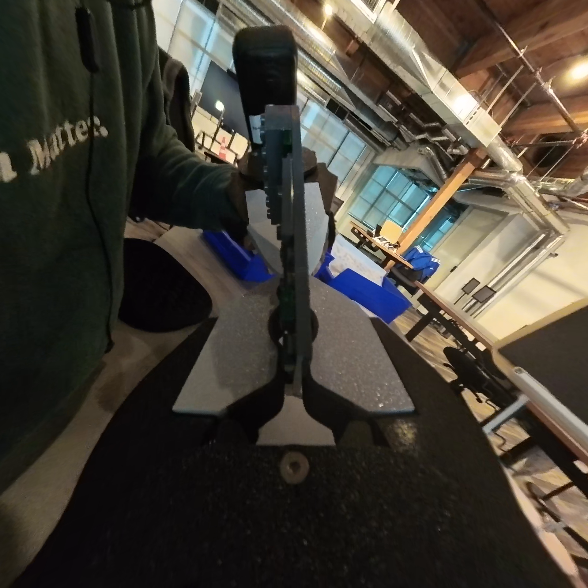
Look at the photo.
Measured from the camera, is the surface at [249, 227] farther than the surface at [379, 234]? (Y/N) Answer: N
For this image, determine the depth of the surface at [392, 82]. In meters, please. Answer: 4.28
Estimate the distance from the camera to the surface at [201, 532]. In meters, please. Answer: 0.04
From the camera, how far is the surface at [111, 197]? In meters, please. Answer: 0.19
